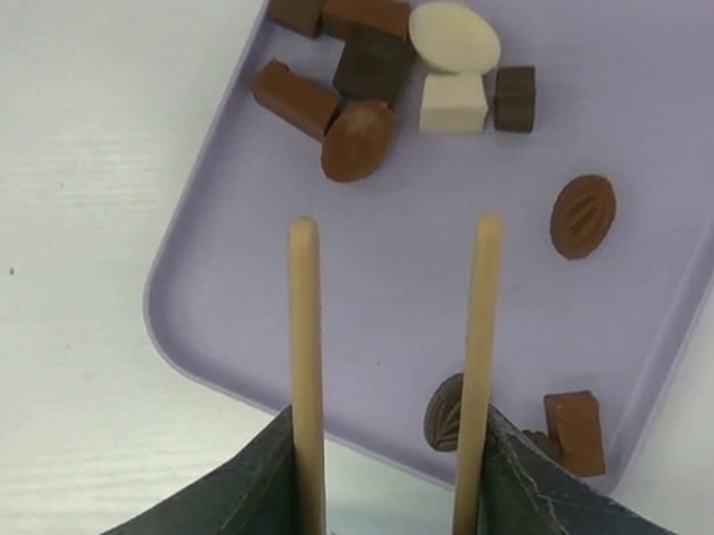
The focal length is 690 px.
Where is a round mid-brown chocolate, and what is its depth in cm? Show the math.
Pixel: (357, 144)
Endpoints: (332, 180), (382, 105)
Apparent size = √((382 - 332)² + (180 - 105)²) = 90 px
True size ≈ 3.6 cm
Depth = focal length × true size / apparent size = 690 × 3.6 / 90 = 27.6 cm
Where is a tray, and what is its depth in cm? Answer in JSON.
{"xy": [666, 37], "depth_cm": 29.6}
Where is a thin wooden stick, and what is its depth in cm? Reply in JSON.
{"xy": [478, 360], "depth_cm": 12.0}
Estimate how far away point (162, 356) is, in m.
0.303
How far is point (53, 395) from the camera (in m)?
0.304
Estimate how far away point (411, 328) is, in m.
0.301
